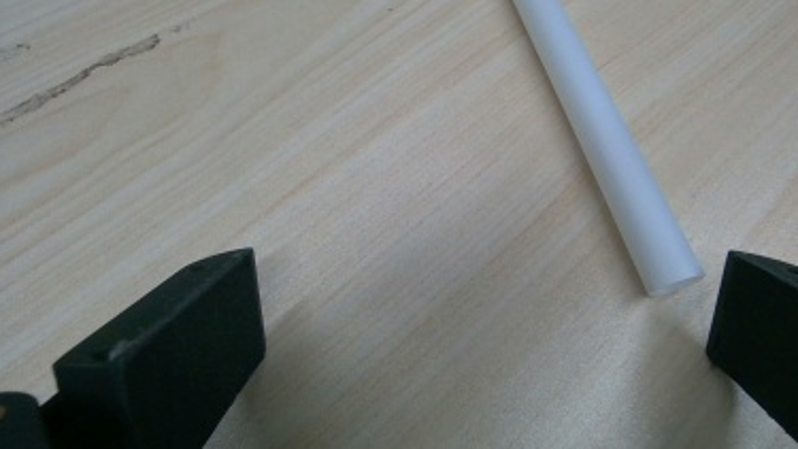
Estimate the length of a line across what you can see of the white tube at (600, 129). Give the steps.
Physical size ≈ 1.1 cm
Endpoints: (579, 140), (621, 119)
Size in the image = √((621 - 579)² + (140 - 119)²) = 47 px
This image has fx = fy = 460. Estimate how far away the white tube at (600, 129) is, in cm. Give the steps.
Distance = focal length × physical size / size in the image = 460 × 1.1 / 47 = 10.8 cm
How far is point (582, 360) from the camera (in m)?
0.099
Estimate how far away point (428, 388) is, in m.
0.097
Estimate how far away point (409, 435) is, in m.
0.093
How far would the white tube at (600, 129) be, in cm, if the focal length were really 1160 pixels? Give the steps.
Distance = focal length × physical size / size in the image = 1160 × 1.1 / 47 = 27.1 cm
